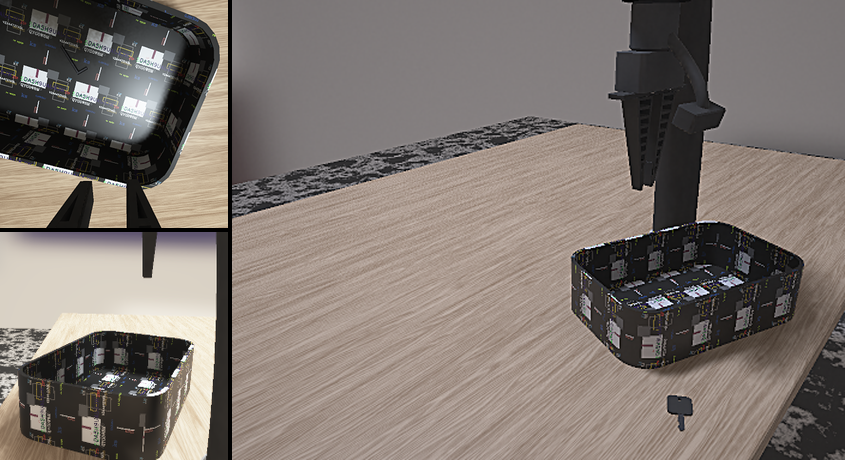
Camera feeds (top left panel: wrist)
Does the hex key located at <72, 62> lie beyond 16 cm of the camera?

yes

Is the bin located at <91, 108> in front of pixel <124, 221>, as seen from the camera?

yes

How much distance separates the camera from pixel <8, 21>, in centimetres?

about 26.1 cm

